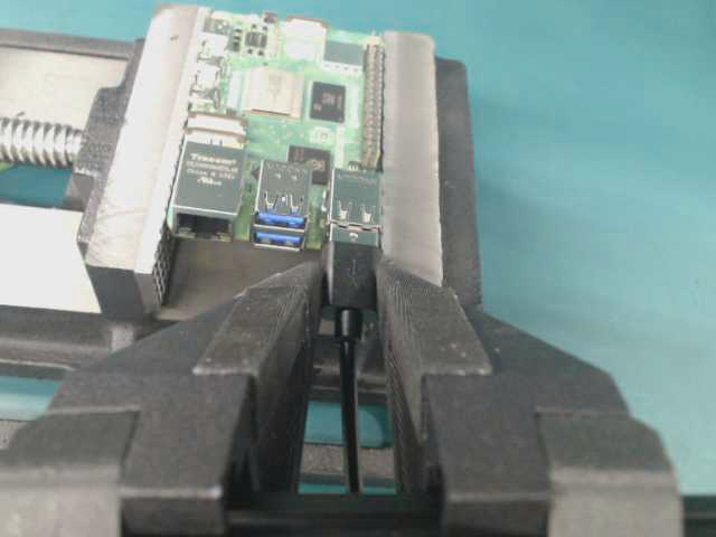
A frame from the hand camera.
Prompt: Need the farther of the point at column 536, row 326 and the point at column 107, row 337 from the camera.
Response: point at column 536, row 326

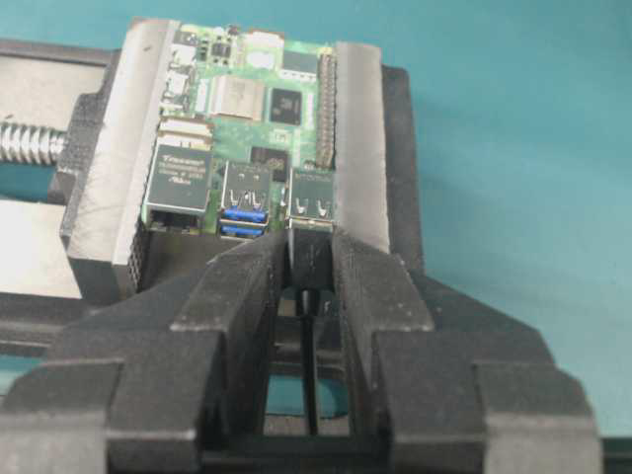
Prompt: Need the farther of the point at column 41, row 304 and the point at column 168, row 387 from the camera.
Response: point at column 41, row 304

